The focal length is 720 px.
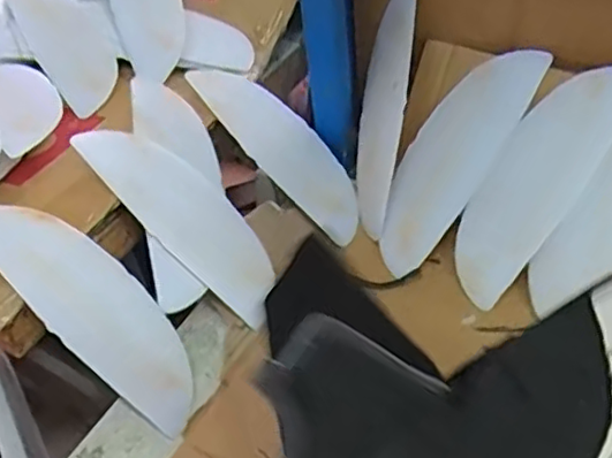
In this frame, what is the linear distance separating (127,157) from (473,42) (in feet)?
0.92

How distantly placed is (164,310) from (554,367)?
11.16 inches

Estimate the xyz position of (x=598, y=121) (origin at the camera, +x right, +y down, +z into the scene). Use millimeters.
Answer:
(207, -76, 515)

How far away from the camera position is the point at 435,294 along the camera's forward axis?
0.52 meters

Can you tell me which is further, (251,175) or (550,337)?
(251,175)

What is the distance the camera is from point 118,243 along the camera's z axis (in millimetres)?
557

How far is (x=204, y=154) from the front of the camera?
57.0 cm

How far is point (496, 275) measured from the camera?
51.5 cm

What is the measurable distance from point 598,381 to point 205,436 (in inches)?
10.12

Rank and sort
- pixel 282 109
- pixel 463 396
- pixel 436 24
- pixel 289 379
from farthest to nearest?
pixel 282 109, pixel 436 24, pixel 463 396, pixel 289 379

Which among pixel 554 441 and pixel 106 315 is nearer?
pixel 554 441

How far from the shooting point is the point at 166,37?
65.2cm

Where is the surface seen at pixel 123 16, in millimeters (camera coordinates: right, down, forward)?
(-171, -200, 677)

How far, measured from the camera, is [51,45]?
671mm

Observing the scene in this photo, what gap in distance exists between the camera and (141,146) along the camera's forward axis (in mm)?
554

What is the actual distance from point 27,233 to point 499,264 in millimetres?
330

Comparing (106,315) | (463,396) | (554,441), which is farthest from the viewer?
(106,315)

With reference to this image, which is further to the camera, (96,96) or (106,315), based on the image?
(96,96)

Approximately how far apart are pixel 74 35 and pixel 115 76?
7.5 centimetres

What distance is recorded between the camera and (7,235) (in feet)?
1.60

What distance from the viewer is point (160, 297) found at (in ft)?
1.67

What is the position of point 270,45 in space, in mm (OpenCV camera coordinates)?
(-32, -166, 652)

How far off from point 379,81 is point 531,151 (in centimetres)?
13.3
